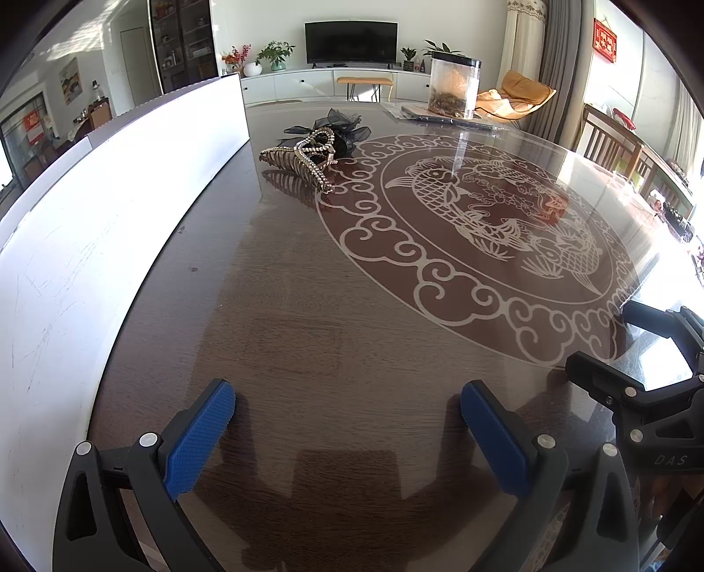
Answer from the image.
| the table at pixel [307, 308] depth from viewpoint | 147 mm |
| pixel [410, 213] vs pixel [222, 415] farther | pixel [410, 213] |
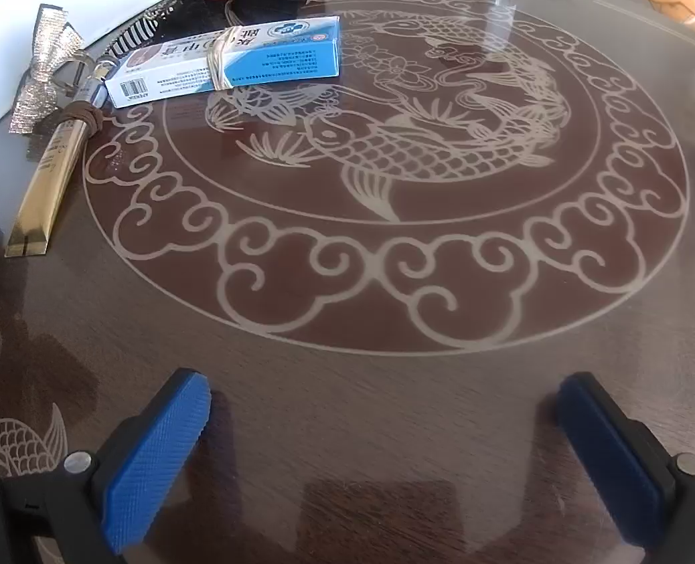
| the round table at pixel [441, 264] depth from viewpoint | 137 mm |
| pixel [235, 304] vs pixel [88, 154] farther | pixel [88, 154] |
